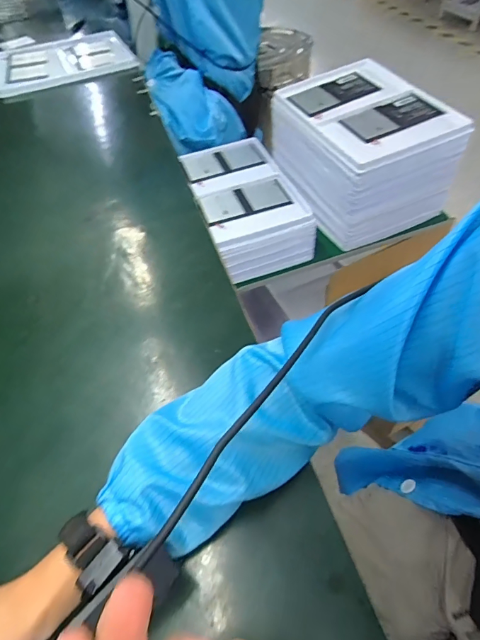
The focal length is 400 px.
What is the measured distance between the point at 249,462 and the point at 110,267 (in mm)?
323

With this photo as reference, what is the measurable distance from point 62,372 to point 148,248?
19.6 cm

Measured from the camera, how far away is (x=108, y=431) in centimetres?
40.0

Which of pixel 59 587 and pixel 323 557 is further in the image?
pixel 323 557

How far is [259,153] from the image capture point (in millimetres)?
904

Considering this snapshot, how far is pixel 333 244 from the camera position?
83.8 cm

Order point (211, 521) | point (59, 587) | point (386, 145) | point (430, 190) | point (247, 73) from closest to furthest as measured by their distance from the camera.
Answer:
point (59, 587), point (211, 521), point (386, 145), point (430, 190), point (247, 73)

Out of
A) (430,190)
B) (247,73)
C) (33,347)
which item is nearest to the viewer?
(33,347)

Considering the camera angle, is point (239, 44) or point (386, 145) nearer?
point (386, 145)

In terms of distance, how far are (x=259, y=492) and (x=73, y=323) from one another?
29.7 centimetres

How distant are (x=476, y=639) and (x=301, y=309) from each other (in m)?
0.777

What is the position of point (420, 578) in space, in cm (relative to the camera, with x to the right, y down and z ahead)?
(20.5, 29.3, 46.4)

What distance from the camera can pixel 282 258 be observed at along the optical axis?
2.602ft

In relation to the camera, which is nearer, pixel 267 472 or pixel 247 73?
pixel 267 472

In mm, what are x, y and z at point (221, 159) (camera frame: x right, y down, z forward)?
(-41, -361, 889)

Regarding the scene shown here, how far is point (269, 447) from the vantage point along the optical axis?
32.8 cm

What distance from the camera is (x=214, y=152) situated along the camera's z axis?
0.898 meters

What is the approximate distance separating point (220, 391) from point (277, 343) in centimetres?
6.8

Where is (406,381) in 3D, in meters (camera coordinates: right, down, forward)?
(0.118, 0.044, 0.289)

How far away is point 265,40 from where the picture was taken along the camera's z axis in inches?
61.12

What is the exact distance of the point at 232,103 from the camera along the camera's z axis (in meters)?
1.048

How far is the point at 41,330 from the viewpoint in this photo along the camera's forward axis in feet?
1.540

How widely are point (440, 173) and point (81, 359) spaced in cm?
73.1
